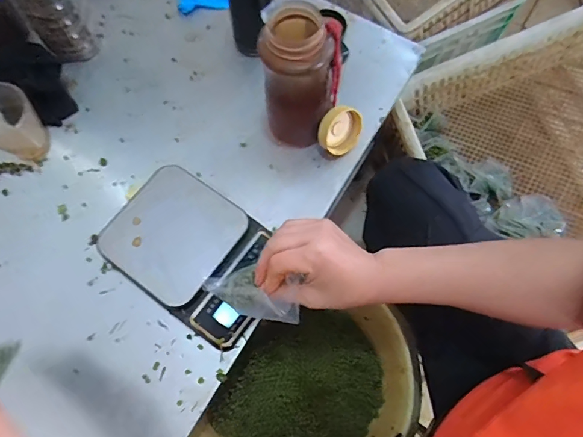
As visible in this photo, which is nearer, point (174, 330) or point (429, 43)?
point (174, 330)

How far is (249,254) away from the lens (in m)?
0.523

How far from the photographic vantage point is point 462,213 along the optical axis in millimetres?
550

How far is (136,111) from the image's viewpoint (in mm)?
637

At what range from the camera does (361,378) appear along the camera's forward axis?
67.7cm

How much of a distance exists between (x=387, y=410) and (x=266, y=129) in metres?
0.466

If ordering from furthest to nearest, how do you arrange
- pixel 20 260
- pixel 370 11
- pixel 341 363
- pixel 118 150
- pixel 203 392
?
1. pixel 370 11
2. pixel 341 363
3. pixel 118 150
4. pixel 20 260
5. pixel 203 392

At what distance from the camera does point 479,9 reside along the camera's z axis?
880mm

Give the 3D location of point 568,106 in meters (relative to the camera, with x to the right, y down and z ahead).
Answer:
(0.584, -0.237, 0.877)

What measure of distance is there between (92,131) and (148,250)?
23.7 cm

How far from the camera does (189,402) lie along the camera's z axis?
496 mm

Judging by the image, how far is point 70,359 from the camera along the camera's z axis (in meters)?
0.521

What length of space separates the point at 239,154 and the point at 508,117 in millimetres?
627

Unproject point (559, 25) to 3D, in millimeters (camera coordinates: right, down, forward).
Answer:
(492, -354, 763)

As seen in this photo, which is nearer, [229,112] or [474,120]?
[229,112]

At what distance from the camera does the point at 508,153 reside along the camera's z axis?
2.912 feet

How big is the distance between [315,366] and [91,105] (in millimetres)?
543

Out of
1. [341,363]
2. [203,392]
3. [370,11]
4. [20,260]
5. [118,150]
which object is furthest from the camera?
[370,11]

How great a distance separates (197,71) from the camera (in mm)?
655

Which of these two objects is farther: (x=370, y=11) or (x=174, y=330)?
(x=370, y=11)

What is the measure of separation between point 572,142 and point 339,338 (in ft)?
2.065

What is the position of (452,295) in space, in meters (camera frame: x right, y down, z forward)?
(0.154, 0.074, 0.399)

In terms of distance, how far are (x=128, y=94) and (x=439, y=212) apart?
0.494 meters
